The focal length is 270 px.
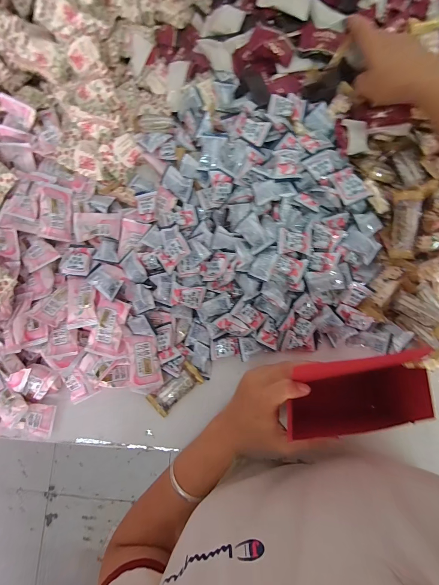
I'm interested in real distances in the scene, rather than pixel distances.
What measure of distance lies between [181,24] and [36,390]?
0.569 meters

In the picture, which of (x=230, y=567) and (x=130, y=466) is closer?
(x=230, y=567)

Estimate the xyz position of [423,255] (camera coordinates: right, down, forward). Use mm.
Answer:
(255, -46, 339)

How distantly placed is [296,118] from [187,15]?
0.261 meters

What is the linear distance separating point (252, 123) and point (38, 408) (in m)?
0.446

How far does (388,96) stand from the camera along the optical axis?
0.297m

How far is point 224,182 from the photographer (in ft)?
1.093

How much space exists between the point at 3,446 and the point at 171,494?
1.273 metres

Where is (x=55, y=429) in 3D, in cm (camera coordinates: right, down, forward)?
(-21.1, 17.5, 34.7)

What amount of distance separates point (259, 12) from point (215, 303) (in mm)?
400

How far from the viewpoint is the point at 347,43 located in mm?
325

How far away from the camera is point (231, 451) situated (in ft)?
0.982

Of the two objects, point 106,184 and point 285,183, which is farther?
point 106,184

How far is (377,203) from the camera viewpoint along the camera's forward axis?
307 mm

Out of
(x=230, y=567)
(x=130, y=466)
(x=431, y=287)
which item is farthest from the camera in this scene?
(x=130, y=466)

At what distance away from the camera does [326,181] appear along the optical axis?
31.0 cm

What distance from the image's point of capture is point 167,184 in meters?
0.364

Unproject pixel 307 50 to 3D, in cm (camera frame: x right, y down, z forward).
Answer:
(11.9, -32.7, 36.6)

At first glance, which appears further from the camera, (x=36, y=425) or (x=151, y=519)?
(x=36, y=425)

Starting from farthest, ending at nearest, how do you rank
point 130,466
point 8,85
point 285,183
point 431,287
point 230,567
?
1. point 130,466
2. point 8,85
3. point 431,287
4. point 285,183
5. point 230,567

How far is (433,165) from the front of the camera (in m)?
0.315

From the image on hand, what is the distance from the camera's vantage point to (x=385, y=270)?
325mm

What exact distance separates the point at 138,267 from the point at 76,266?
0.261 ft
